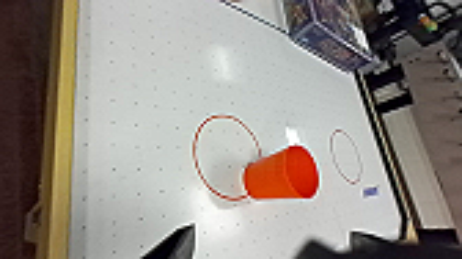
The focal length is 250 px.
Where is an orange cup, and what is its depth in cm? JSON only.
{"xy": [281, 177], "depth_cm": 31.0}
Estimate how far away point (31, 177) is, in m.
0.83
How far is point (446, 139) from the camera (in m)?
1.67
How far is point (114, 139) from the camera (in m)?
0.28
